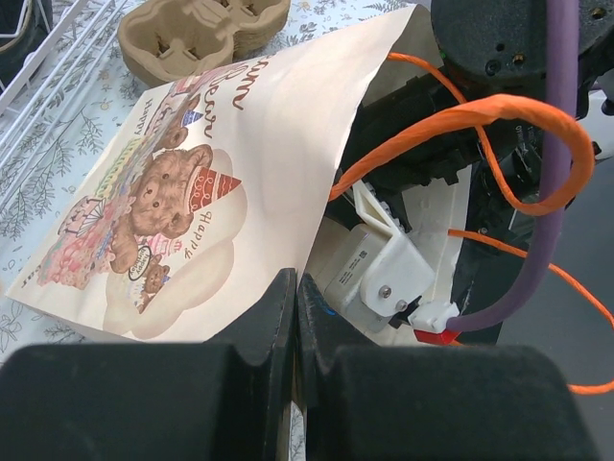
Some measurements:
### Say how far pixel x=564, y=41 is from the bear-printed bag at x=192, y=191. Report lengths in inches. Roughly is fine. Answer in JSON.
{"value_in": 6}

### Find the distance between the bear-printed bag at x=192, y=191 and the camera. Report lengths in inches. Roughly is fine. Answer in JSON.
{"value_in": 7}

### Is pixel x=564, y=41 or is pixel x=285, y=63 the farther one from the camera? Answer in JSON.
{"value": "pixel x=285, y=63"}

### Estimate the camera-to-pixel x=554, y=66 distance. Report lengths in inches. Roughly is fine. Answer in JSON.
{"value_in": 4}

